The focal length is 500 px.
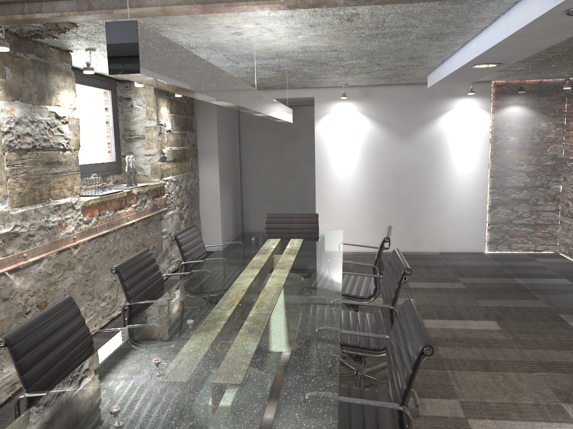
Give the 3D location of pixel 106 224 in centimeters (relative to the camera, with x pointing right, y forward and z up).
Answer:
(-147, 405, -8)

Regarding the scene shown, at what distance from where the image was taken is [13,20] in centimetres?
231

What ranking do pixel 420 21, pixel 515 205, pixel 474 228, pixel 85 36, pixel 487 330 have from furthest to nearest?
pixel 474 228 > pixel 515 205 > pixel 487 330 > pixel 85 36 > pixel 420 21

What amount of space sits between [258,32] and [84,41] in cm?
116

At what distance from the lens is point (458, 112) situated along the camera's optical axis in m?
6.18

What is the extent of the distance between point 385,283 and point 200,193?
4356 mm

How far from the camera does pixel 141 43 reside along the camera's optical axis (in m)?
1.10

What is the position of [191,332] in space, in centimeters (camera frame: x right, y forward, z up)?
(-39, 202, -48)

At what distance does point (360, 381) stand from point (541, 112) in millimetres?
3198

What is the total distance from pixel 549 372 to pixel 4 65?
379 centimetres

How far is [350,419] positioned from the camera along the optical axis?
186cm

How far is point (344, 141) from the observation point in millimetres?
6396

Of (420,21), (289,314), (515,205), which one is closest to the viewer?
(289,314)

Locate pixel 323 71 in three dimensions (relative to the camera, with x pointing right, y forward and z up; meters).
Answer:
(0.37, 4.91, 1.41)

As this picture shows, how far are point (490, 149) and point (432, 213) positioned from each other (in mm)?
1052

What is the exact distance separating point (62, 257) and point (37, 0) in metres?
1.77

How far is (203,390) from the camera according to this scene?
5.09ft

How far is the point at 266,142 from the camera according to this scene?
788cm

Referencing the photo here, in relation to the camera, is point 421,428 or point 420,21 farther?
point 420,21

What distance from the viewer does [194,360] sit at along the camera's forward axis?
1768 millimetres

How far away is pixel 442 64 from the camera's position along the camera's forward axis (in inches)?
179

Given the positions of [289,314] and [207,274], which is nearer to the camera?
[289,314]
